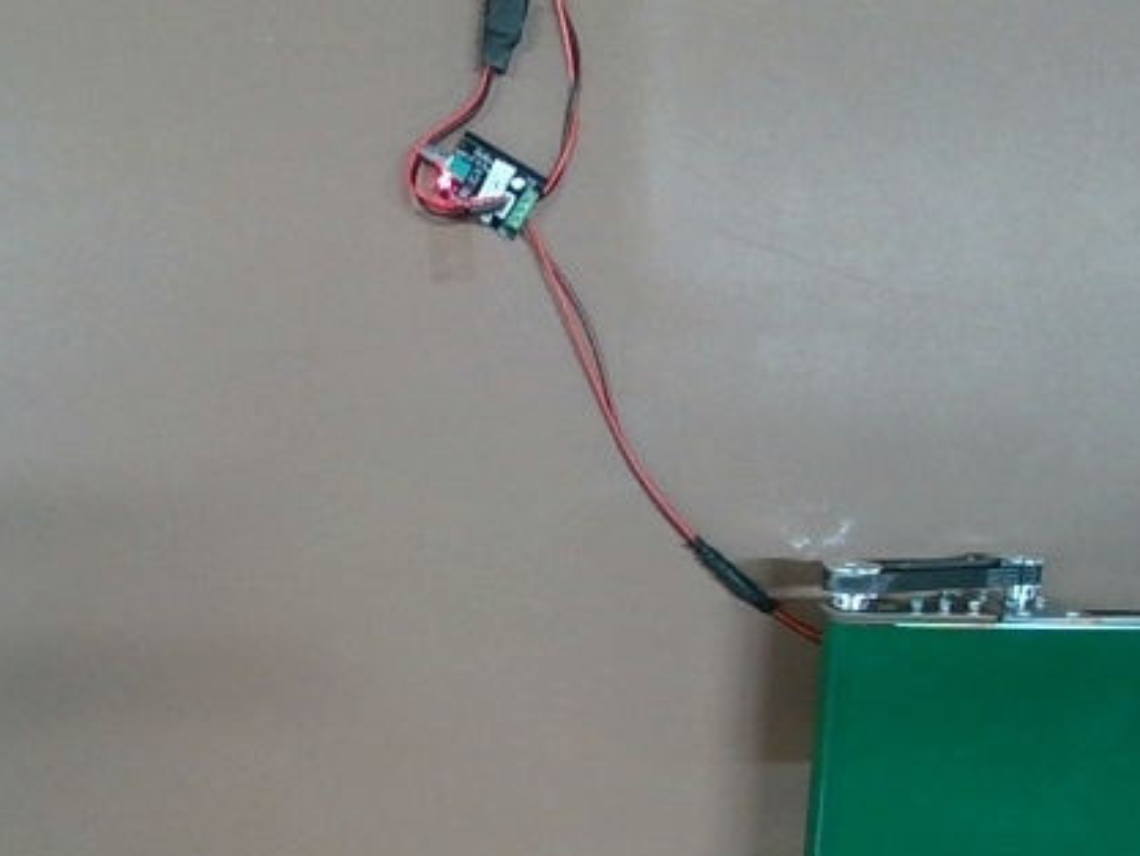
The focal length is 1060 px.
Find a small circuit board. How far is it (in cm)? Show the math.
Location: (482, 176)
Endpoints: (449, 159), (532, 212)
Size in pixels = √((532 − 449)² + (212 − 159)²) = 98 px
Real size ≈ 5.0 cm
Depth = focal length × real size / size in pixels = 1060 × 5.0 / 98 = 54.1 cm
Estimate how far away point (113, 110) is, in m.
0.54
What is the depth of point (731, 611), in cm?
58.8
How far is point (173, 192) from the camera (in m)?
0.55
